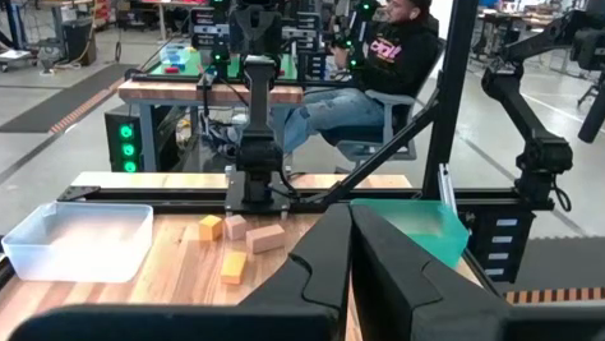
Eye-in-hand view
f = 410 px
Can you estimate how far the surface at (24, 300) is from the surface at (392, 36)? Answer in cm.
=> 174.8
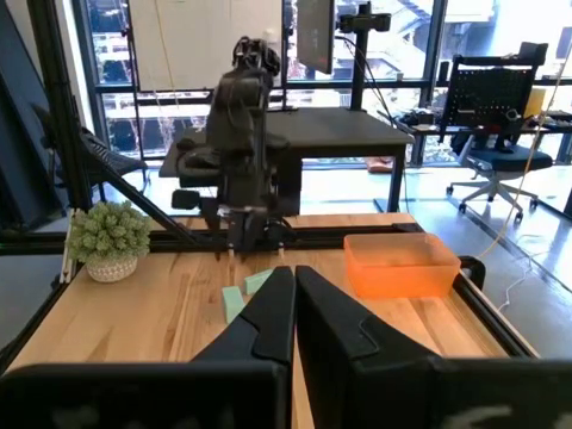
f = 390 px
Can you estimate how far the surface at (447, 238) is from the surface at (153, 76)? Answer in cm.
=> 243.4
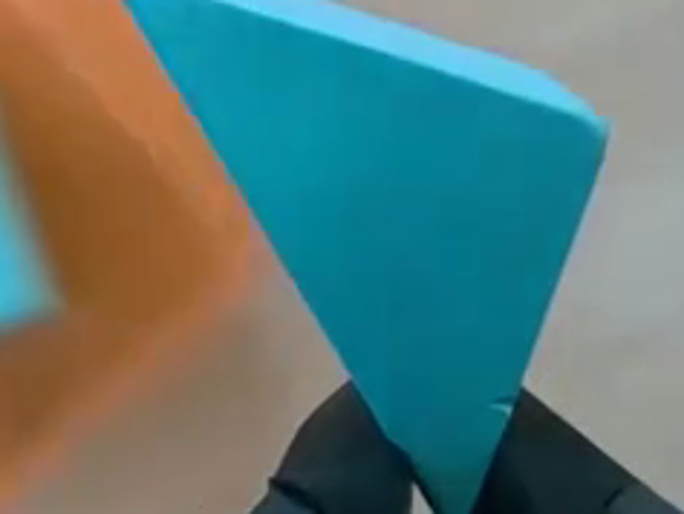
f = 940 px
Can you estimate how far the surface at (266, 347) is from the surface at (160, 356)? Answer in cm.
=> 2.4
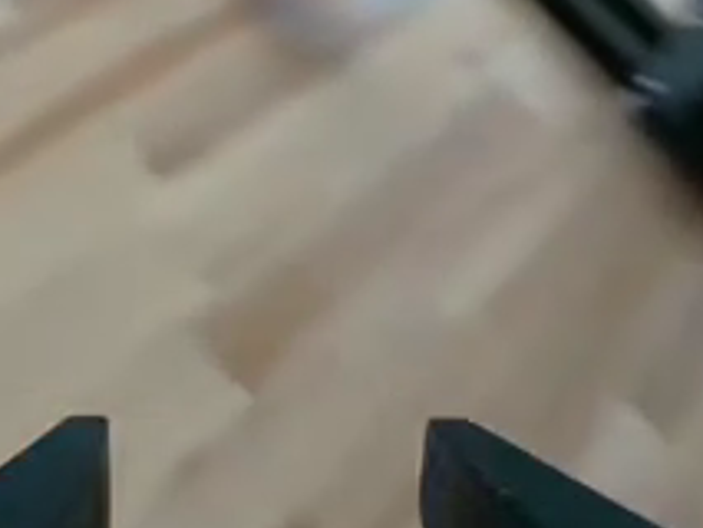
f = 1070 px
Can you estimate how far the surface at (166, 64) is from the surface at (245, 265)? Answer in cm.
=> 10.9
